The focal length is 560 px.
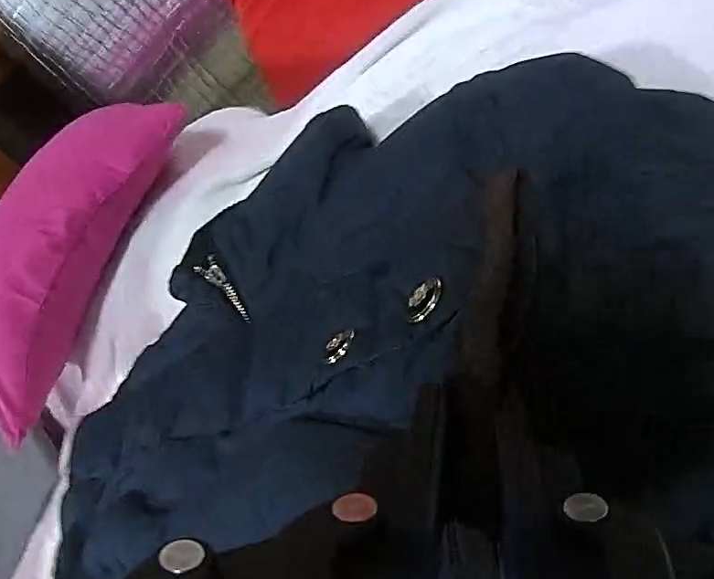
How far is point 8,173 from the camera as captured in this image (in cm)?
81.6

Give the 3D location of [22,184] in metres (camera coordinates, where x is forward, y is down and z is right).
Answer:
(0.547, -0.107, -0.384)

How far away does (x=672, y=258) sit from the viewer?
0.139 metres

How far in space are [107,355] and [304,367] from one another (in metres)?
0.451

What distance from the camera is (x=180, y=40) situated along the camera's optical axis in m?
0.843

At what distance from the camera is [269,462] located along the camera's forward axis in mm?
200

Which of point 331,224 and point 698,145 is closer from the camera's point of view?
point 698,145

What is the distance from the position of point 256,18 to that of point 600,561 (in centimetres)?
71.3

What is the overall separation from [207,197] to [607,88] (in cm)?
41.7

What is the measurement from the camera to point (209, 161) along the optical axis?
0.555 m

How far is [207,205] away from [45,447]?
1.313 ft

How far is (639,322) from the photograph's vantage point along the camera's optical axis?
0.136 meters

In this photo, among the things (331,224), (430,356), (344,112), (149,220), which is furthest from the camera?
(149,220)

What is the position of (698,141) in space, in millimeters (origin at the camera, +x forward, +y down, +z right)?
(157, -49, 112)

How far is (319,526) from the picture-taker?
0.078 m

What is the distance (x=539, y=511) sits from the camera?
0.075 metres

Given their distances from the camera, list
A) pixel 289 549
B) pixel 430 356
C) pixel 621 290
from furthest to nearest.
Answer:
1. pixel 430 356
2. pixel 621 290
3. pixel 289 549

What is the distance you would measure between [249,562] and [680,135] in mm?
177

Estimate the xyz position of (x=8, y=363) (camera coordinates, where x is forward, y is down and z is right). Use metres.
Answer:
(0.492, 0.080, -0.360)

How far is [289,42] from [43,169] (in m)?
0.319

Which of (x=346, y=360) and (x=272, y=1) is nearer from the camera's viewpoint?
(x=346, y=360)

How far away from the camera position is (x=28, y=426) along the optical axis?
0.514 metres
